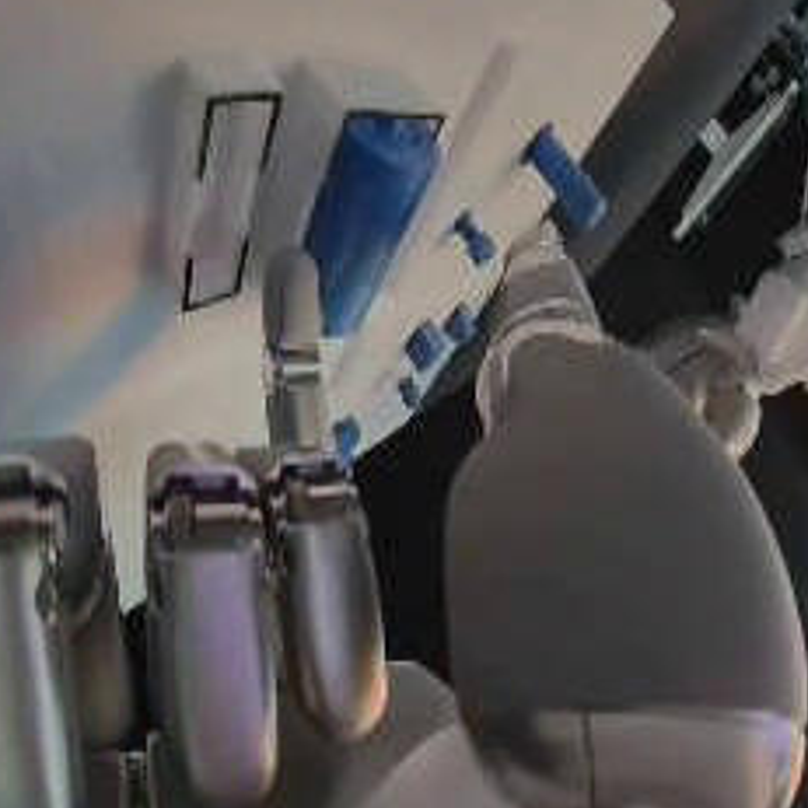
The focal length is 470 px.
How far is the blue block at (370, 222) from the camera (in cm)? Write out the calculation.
Real size ≈ 2.7 cm
Opposite edges: (315, 202), (403, 235)
Size in the image = √((403 - 315)² + (235 - 202)²) = 94 px
Depth = focal length · real size / size in the image = 470 · 2.7 / 94 = 13.5 cm
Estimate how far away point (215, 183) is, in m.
0.10
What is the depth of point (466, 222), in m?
0.22
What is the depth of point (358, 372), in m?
0.29
